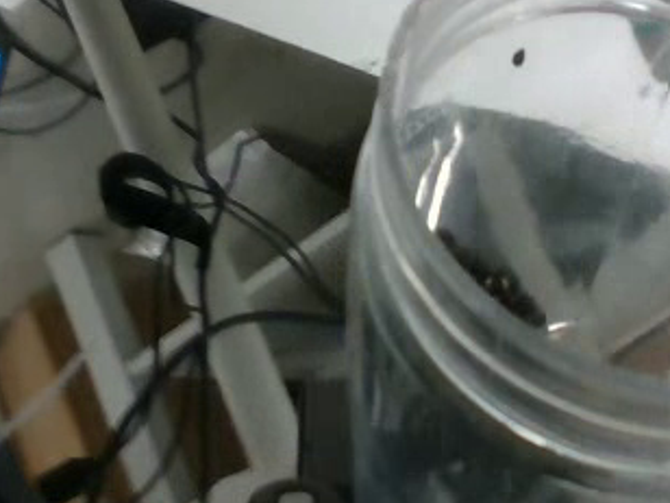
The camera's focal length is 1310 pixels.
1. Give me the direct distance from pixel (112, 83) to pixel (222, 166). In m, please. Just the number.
0.59
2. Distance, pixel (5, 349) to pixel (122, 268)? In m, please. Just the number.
0.20
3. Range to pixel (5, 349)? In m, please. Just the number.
1.74
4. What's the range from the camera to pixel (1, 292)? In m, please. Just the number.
1.68
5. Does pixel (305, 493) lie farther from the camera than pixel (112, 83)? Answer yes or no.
No.
